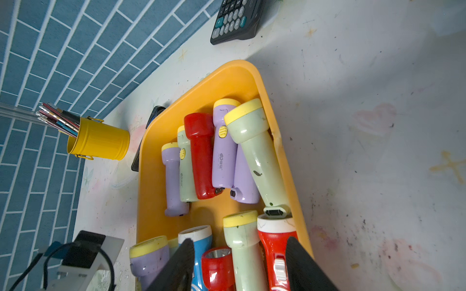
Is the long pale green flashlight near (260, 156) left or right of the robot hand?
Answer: right
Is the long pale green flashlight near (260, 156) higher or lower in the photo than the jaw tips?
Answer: higher
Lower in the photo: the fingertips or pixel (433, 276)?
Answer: pixel (433, 276)
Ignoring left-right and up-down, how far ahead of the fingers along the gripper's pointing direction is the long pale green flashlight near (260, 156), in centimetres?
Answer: ~9.4cm
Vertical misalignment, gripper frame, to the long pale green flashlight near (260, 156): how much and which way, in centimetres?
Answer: 0.4cm up
